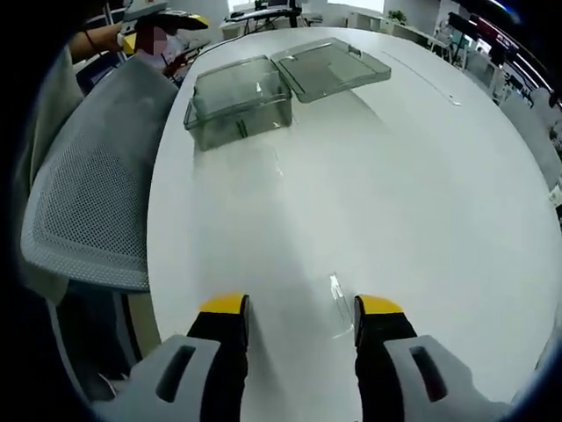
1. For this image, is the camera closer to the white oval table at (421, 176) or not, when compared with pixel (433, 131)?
yes
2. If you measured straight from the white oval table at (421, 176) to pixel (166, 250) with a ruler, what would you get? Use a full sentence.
The distance from the white oval table at (421, 176) to pixel (166, 250) is 277mm.
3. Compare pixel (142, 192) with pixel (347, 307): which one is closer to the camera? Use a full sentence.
The nearer to the camera, of pixel (142, 192) and pixel (347, 307), is pixel (347, 307).
